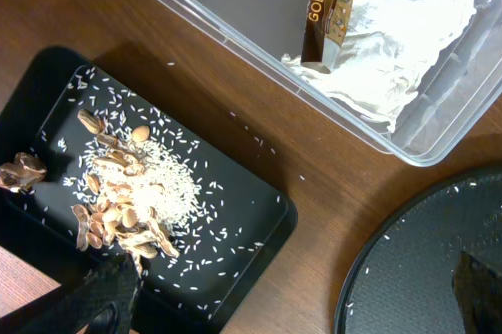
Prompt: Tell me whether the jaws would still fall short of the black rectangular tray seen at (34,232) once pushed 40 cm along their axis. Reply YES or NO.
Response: NO

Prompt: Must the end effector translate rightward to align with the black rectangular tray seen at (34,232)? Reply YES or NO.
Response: NO

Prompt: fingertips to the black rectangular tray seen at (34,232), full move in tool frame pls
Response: 26.7 cm left; 14.1 cm down; 18.5 cm forward

